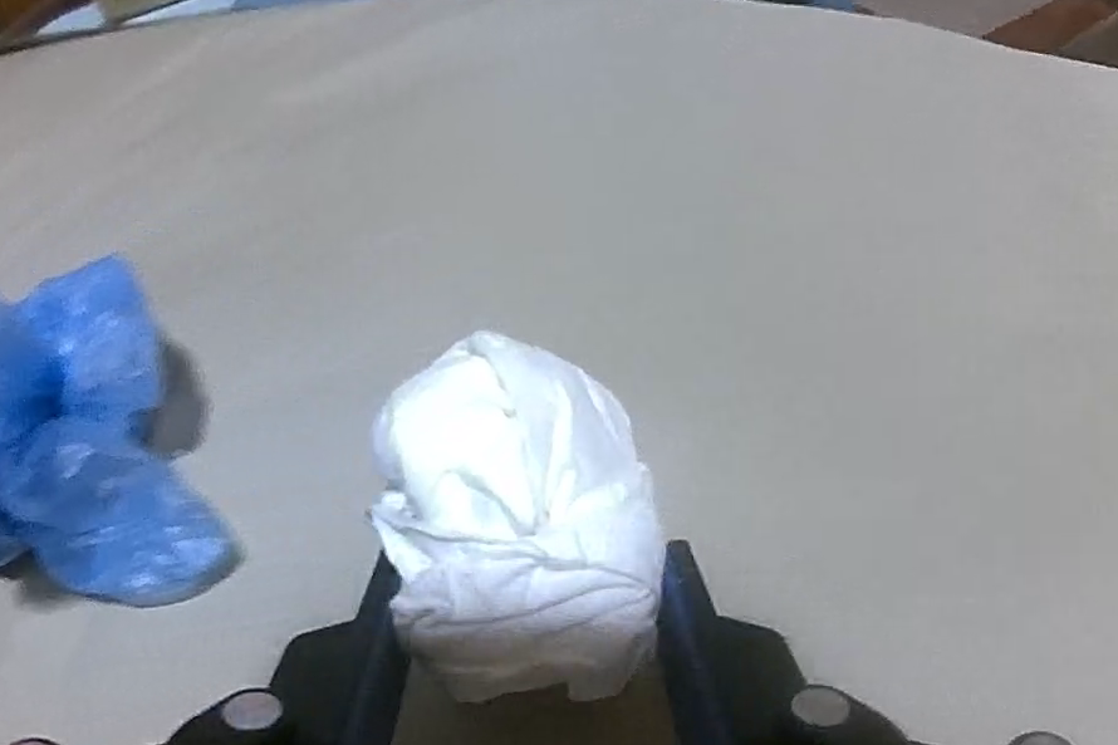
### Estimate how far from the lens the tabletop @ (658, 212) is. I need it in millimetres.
The tabletop @ (658, 212) sits about 201 millimetres away.

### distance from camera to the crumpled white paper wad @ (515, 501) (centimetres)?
Close to 10.0 centimetres.

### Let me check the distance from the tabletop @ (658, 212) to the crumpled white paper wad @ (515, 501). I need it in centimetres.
12.2 centimetres or so.

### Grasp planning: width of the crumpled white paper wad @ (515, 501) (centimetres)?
About 3.9 centimetres.

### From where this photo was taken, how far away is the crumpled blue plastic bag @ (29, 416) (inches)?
5.4 inches from the camera.

